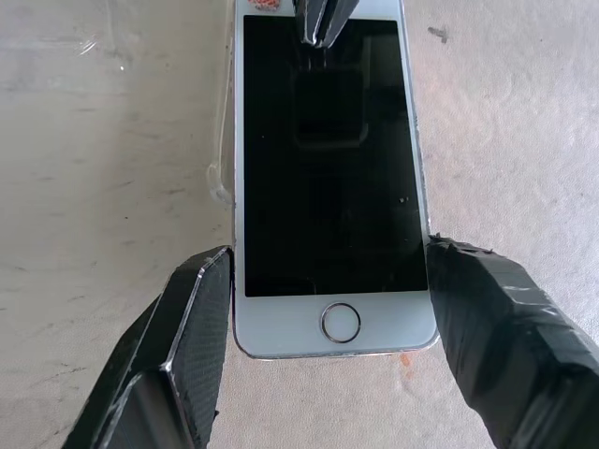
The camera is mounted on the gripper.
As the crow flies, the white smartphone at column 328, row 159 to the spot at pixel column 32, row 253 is 10 cm.
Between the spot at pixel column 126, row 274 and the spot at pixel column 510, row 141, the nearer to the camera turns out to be the spot at pixel column 126, row 274.
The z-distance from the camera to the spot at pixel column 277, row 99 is 11 cm.
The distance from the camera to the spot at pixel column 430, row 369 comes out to 12 cm.
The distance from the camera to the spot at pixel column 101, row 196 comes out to 12 cm.
